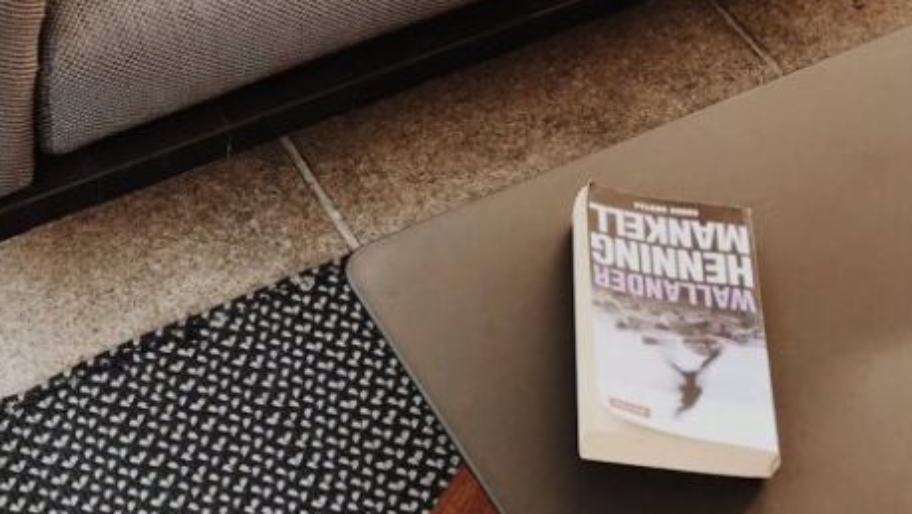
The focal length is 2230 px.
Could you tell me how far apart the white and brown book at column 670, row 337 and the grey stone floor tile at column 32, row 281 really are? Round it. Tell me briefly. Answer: Estimated: 0.7 m.
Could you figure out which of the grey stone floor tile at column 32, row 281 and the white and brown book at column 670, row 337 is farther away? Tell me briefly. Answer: Farther: the grey stone floor tile
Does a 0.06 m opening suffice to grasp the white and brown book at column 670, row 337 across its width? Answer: nope
